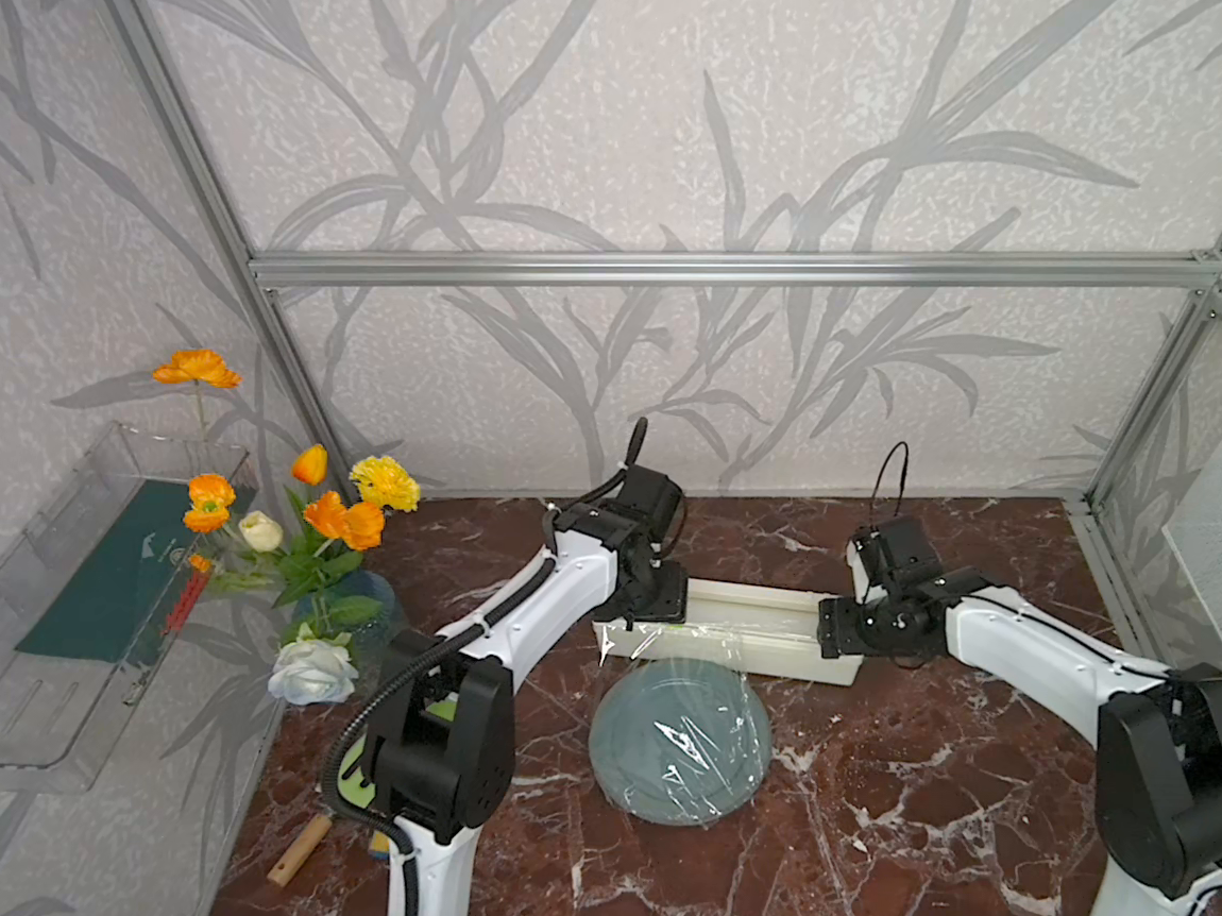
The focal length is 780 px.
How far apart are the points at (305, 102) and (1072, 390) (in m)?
1.04
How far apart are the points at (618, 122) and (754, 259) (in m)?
0.22
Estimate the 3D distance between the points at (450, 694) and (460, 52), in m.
0.66
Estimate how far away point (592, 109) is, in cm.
84.4
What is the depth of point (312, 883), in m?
0.86
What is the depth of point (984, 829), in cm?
89.5
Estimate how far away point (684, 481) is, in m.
1.25
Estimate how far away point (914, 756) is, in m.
0.95
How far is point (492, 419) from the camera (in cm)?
116.4
